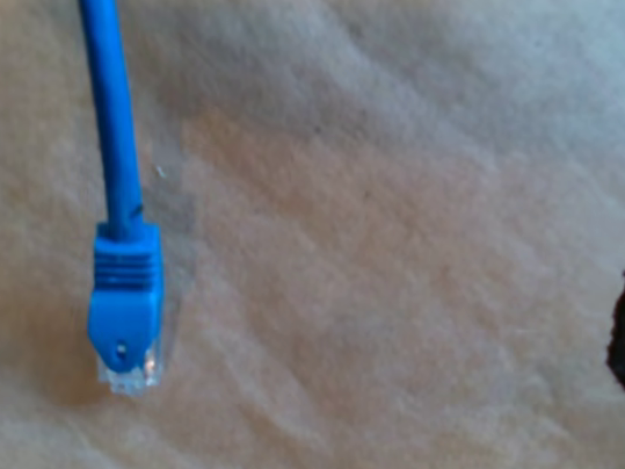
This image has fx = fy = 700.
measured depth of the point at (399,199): 7.0 inches
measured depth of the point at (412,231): 7.0 inches
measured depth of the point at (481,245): 7.1 inches
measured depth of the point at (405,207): 7.0 inches
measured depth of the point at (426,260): 7.1 inches
